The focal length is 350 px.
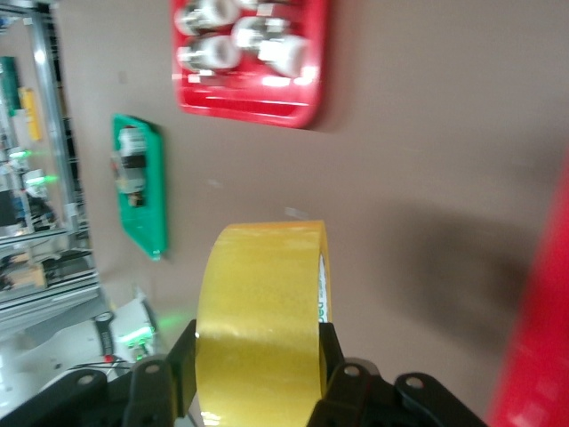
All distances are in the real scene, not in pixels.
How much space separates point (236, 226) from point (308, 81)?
0.807ft

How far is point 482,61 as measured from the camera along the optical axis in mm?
261

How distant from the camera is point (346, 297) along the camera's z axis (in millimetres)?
419

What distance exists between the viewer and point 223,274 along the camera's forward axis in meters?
0.134

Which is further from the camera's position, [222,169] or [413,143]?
[222,169]

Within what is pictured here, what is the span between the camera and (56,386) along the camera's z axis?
105 mm

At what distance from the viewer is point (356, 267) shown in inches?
15.62

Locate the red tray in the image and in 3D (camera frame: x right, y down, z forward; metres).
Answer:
[543,338], at (0.180, 0.087, 0.239)

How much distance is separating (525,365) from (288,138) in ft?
1.091

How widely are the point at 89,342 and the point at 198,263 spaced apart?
512 millimetres

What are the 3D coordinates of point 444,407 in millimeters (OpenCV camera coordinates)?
(44, 54, 96)

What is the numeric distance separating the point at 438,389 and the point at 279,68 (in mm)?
342

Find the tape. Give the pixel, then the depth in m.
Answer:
(262, 311), 0.122 m

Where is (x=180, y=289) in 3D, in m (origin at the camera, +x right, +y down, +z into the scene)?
(-0.260, 0.182, 0.836)

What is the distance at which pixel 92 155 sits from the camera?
4.111ft

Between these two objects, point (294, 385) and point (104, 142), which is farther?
point (104, 142)

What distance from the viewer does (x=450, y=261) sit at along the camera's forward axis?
0.310 meters

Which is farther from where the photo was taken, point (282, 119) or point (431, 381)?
point (282, 119)

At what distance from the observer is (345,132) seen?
0.373m
